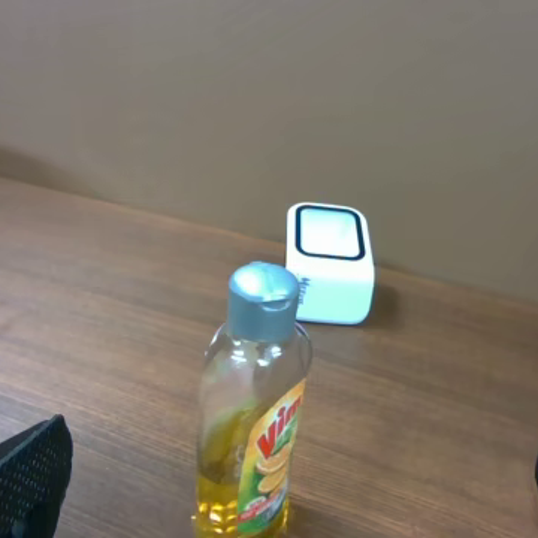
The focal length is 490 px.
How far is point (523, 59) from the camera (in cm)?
49.5
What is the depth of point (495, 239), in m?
0.580
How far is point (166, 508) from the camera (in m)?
0.284
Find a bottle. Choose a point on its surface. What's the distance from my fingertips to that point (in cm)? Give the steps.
Where the fingertips would meet: at (303, 445), depth ≈ 9.5 cm
Bottle: at (260, 350), depth ≈ 21.0 cm
Forward = object depth - fingertip depth = 21.0 - 9.5 = 11.5 cm
Right of the fingertips ≈ -1.9 cm
Down from the fingertips ≈ 0.1 cm
Straight-line distance = √(forward² + right² + down²) = √(11.5² + (-1.9)² + 0.1²) = 11.7 cm
